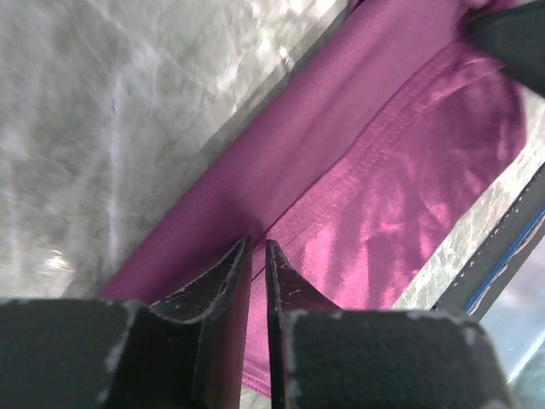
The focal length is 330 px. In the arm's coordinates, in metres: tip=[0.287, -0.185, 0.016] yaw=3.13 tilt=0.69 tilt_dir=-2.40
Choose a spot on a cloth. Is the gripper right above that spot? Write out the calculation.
Cloth: pixel (360, 168)
Spot straight below the gripper: (249, 238)
Offset right in the picture ≈ 0.066 m
Offset up in the picture ≈ 0.024 m
Picture right, in the arm's axes = (cos(yaw), sin(yaw)) = (cos(3.13), sin(3.13)) = (-1.000, 0.012)
Picture up, in the arm's axes = (-sin(yaw), cos(yaw)) = (-0.012, -1.000)
Move = offset right × picture right + offset up × picture up = 0.066 × (-1.000, 0.012) + 0.024 × (-0.012, -1.000) = (-0.066, -0.023) m
Target = tip + move = (0.287, -0.185) + (-0.066, -0.023) = (0.221, -0.208) m
Length of the move = √((-0.066)² + (-0.023)²) = 0.070 m
Lined up (within 0.02 m)? 0.070 ≥ 0.02, so no
